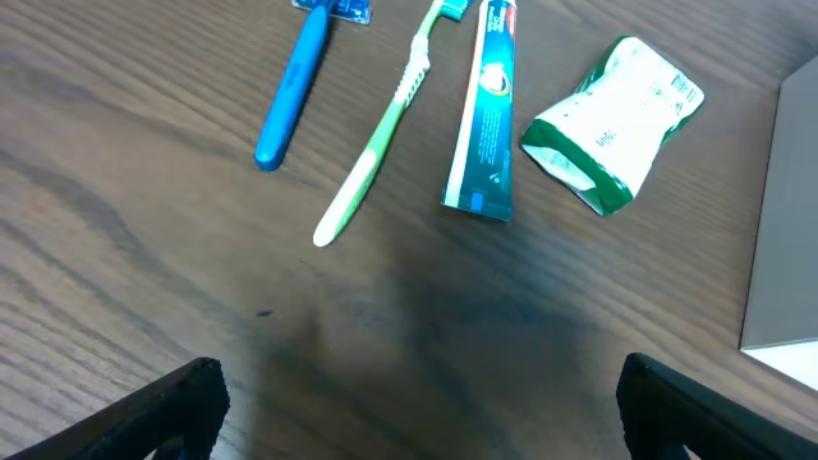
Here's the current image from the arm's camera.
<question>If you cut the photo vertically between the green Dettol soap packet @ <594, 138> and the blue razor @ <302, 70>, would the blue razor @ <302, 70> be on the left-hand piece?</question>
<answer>yes</answer>
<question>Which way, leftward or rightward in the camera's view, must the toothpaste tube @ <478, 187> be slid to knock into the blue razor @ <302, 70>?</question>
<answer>leftward</answer>
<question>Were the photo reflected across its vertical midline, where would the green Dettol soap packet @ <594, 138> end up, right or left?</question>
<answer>left</answer>
